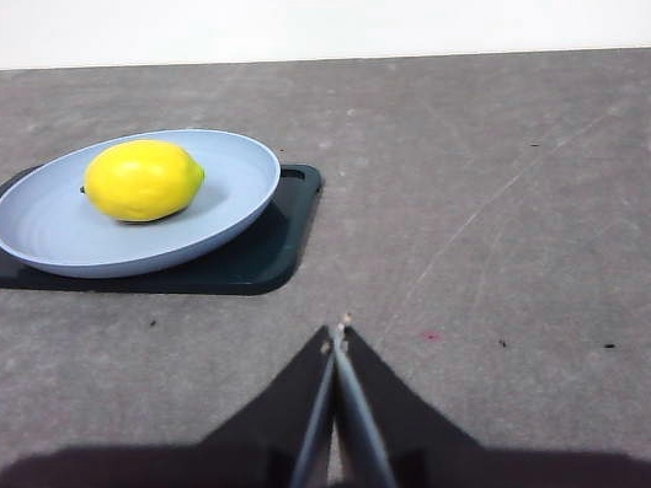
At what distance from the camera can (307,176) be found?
0.456 m

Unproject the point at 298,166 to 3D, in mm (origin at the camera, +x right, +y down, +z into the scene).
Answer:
(-23, -66, 473)

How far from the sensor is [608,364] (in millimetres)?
275

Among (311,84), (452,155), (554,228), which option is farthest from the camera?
(311,84)

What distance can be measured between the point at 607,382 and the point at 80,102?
645 millimetres

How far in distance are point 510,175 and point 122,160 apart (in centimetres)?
29.4

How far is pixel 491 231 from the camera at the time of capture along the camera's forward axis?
0.380 meters

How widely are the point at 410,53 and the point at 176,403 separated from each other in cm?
60.3

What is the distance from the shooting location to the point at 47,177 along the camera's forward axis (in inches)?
17.35

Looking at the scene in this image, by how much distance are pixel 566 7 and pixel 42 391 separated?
69.8 centimetres

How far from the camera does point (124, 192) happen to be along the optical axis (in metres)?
0.374

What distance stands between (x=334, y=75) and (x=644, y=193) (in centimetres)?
40.8

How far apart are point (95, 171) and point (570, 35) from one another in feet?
1.991

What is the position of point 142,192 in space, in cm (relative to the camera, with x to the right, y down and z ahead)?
(-12.3, -3.5, 37.4)

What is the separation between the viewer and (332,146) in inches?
20.49

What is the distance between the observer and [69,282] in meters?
0.362

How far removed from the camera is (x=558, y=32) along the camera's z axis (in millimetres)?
700

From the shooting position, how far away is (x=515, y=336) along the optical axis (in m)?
0.297

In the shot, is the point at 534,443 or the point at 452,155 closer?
the point at 534,443

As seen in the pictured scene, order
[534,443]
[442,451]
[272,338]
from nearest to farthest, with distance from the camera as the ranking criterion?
[442,451], [534,443], [272,338]

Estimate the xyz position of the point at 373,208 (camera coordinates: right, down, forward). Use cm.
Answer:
(3.7, -2.7, 42.0)

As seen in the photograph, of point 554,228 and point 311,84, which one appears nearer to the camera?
point 554,228

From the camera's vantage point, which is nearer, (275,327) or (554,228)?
(275,327)
